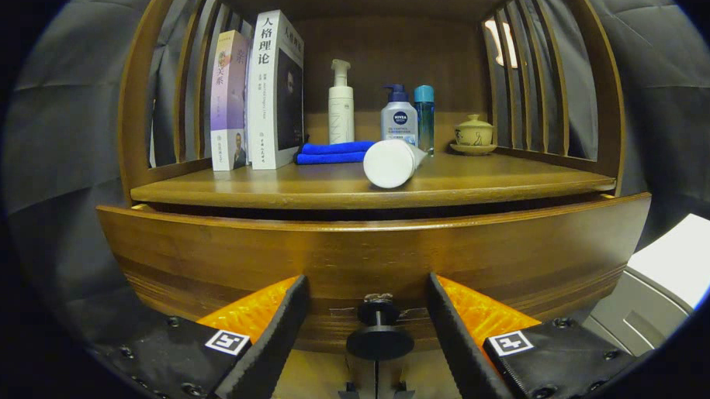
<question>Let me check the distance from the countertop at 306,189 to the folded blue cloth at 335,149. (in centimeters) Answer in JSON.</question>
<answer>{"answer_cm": 17.2}</answer>
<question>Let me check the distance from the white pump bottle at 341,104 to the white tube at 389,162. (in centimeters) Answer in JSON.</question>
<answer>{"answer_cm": 25.9}</answer>
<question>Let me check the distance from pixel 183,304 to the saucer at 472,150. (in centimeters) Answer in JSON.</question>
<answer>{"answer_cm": 47.5}</answer>
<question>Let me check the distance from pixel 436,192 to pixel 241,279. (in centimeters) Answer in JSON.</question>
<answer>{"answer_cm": 15.5}</answer>
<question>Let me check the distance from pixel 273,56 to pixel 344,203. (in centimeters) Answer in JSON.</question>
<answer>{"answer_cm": 25.9}</answer>
